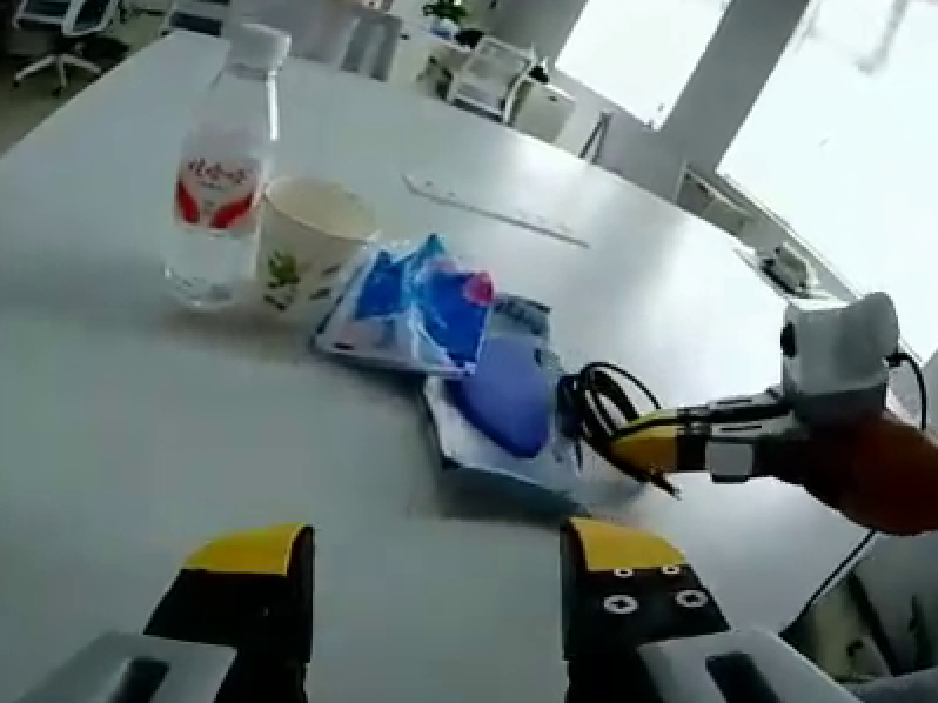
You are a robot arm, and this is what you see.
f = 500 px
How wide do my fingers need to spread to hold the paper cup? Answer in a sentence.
The width across the paper cup works out to 0.06 meters.
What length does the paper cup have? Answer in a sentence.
The object referred to as the paper cup is roughly 0.09 meters long.
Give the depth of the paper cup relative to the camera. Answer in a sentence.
The z-distance from the camera to the paper cup is 0.29 meters.
